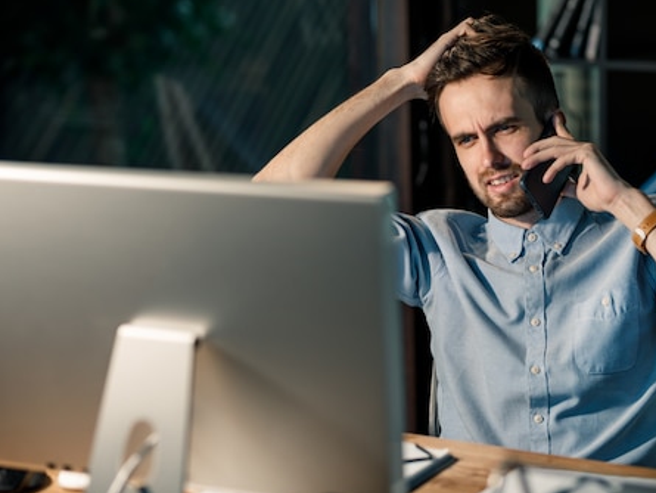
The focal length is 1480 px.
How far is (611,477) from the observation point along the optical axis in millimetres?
1820

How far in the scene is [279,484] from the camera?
5.06 feet

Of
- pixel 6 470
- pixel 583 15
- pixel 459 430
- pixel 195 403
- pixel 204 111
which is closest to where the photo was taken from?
pixel 195 403

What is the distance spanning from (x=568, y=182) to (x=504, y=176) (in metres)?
0.11

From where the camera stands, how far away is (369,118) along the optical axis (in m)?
2.49

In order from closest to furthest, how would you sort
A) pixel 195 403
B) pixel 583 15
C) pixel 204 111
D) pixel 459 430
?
pixel 195 403 → pixel 459 430 → pixel 583 15 → pixel 204 111

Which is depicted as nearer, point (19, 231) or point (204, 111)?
point (19, 231)

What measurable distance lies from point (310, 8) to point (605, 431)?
2.68 metres

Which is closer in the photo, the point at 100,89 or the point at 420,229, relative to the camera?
the point at 420,229

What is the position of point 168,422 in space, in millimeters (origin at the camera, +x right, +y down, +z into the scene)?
(-165, 182, 1532)

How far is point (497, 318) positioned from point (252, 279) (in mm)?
840

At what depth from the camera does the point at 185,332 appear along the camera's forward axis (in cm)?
153

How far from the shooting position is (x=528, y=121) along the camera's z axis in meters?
2.28

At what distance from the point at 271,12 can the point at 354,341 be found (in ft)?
13.1

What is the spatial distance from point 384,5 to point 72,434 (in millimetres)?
2173

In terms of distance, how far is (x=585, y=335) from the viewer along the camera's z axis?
2.17m

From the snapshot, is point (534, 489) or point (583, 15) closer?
point (534, 489)

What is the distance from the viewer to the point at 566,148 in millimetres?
2206

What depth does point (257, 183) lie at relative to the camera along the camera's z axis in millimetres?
1466

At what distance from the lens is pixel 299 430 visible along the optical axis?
4.96 feet

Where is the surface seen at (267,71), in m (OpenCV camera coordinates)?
(-0.22, -0.64, 5.40)

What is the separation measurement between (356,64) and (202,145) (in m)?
2.30

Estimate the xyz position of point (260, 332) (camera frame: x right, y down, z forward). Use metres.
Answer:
(-0.07, 0.09, 1.50)
